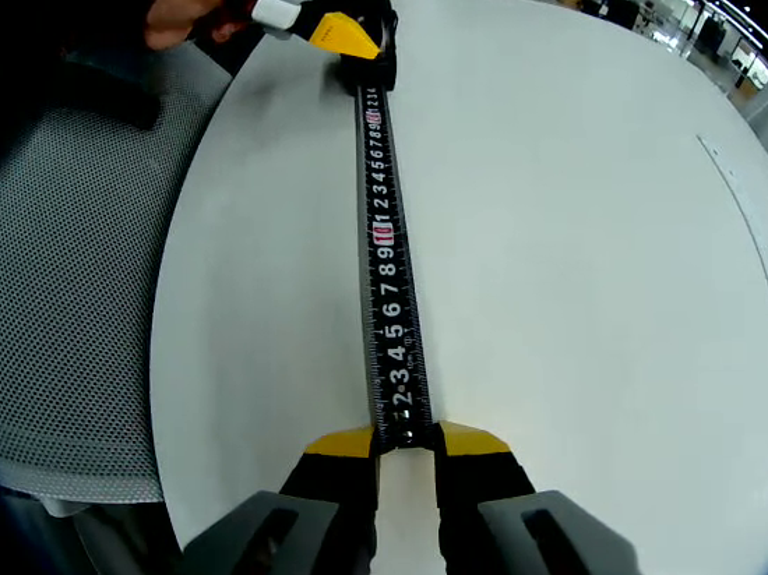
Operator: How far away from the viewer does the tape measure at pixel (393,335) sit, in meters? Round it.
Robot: About 0.13 m.
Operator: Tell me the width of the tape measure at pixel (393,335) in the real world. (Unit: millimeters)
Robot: About 23 mm.
